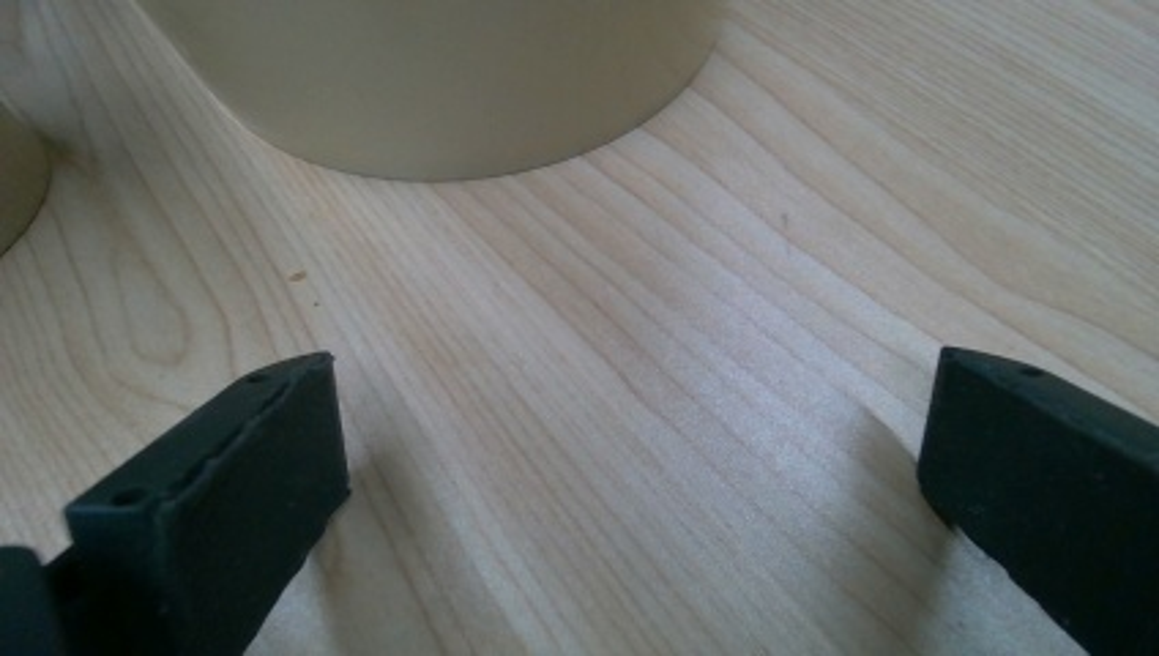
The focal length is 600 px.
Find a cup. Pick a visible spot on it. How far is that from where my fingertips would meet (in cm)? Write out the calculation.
Where the fingertips would meet: pixel (625, 362), depth ≈ 11.2 cm
Cup: pixel (411, 88), depth ≈ 10.0 cm
Forward = object depth − fingertip depth = 10.0 − 11.2 = -1.2 cm
Right of the fingertips ≈ -3.7 cm
Down from the fingertips ≈ -4.7 cm
Distance = √(forward² + right² + down²) = √((-1.2)² + (-3.7)² + (-4.7)²) = 6.1 cm
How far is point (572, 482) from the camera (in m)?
0.095
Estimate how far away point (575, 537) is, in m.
0.091
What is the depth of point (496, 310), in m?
0.110
